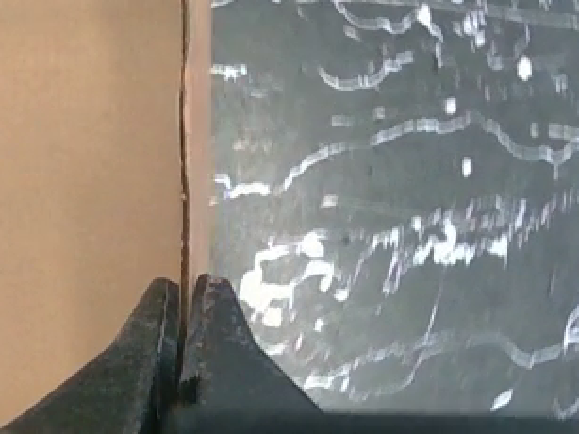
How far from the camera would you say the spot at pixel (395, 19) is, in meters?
0.344 m
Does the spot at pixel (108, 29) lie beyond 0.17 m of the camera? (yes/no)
yes
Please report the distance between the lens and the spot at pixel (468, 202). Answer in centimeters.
35.5 cm
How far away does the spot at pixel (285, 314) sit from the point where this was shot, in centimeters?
34.6 cm
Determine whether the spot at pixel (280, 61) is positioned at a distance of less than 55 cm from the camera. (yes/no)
yes
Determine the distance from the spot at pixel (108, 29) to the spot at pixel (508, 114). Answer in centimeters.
17.1 cm
